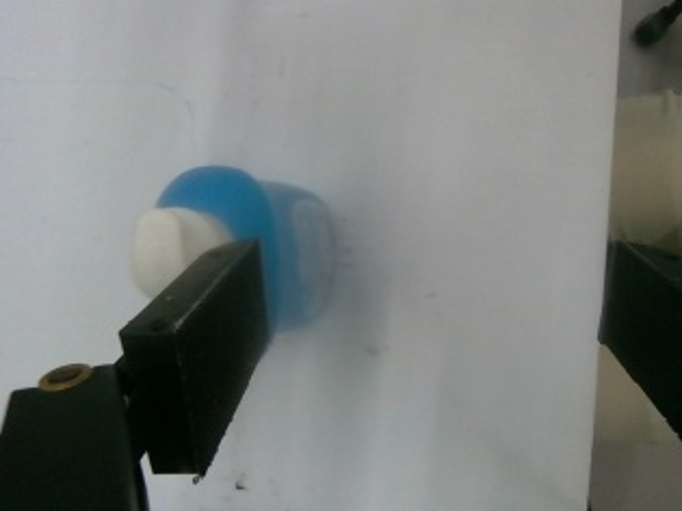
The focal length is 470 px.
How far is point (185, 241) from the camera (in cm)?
14.6
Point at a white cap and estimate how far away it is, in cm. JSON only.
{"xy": [178, 232], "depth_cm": 14.5}
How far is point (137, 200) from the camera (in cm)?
34.3
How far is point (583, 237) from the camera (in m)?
0.333
